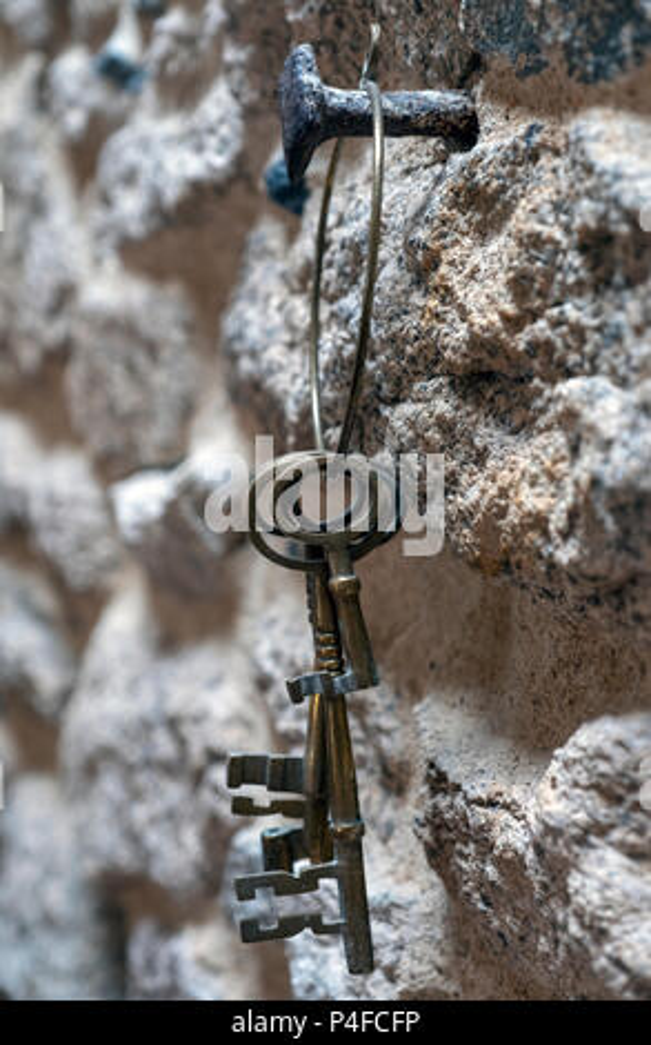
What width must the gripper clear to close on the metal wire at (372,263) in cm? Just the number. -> 1.4
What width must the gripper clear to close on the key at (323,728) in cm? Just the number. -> 2.8
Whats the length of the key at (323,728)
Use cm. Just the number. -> 12.5
